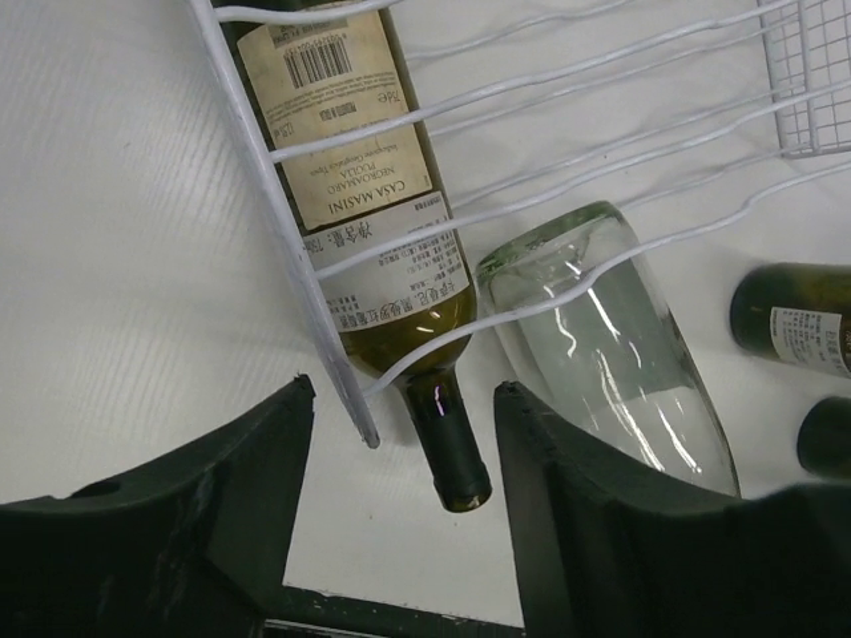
The wine bottle at [826, 428] lies to the gripper's right.
To line the gripper up with the label at [323, 79], it needs to move 34 mm left.
Measured along the approach axis, the fingertips are short of the wine bottle at [826, 428] by 123 mm.
